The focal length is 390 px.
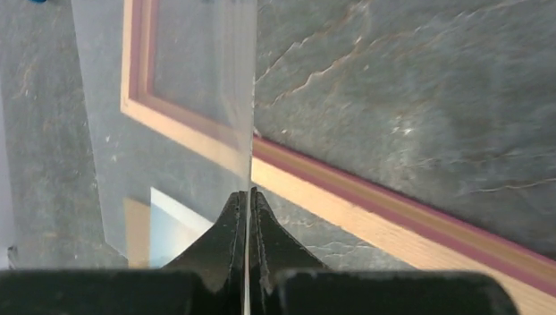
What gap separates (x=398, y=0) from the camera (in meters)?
0.179

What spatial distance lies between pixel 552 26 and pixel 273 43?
136 millimetres

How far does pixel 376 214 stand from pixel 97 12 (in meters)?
0.363

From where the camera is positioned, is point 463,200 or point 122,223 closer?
point 463,200

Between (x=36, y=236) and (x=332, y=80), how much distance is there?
677mm

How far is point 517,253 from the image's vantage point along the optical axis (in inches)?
6.15

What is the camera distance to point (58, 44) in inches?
18.91

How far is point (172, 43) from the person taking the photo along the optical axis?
1.008 ft

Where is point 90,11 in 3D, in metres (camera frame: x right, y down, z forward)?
(-0.202, -0.158, 0.402)

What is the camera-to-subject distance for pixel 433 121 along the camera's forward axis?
0.176m

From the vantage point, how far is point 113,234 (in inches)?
16.85

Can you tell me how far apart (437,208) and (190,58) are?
20.7 cm

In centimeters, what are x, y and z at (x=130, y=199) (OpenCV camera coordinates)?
(-15.0, 4.2, 38.4)

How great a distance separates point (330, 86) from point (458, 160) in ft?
0.242

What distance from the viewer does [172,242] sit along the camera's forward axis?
0.330 meters

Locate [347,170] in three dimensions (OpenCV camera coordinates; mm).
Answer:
(36, 7, 209)

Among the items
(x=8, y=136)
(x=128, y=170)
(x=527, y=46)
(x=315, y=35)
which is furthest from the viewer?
(x=8, y=136)

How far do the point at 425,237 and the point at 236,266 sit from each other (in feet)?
0.362

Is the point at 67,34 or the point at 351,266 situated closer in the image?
the point at 351,266

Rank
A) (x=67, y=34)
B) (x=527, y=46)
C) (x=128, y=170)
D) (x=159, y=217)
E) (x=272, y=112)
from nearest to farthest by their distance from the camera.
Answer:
(x=527, y=46) < (x=272, y=112) < (x=159, y=217) < (x=128, y=170) < (x=67, y=34)

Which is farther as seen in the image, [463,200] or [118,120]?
[118,120]

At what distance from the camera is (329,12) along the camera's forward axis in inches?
8.04

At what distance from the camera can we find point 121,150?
0.390 meters
